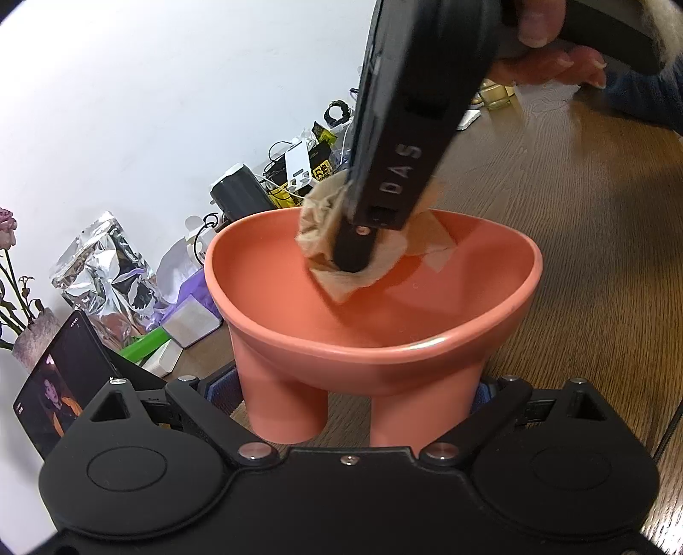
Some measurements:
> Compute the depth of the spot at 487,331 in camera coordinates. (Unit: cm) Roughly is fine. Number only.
8
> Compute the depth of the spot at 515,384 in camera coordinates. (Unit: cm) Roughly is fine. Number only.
9
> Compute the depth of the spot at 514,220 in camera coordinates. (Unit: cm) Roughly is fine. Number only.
27
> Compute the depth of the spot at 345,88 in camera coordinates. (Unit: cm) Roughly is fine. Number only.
90
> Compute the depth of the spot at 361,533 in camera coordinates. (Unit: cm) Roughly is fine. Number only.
4
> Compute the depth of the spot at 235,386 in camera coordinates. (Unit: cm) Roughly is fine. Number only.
11
